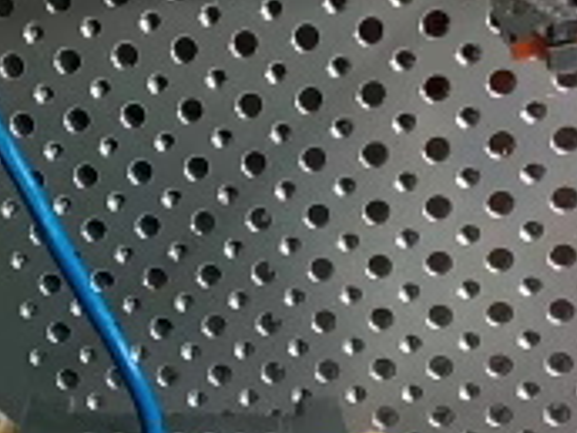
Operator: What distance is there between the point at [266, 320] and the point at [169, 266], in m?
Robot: The distance is about 0.041 m.
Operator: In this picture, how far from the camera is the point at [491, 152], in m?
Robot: 0.344 m.
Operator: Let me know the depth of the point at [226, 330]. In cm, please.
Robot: 36.9 cm.
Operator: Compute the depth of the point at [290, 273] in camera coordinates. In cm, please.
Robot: Around 36.1 cm.
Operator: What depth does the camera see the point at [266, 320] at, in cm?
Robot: The point at [266, 320] sits about 37.0 cm away.
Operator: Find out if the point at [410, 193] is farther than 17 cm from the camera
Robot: Yep
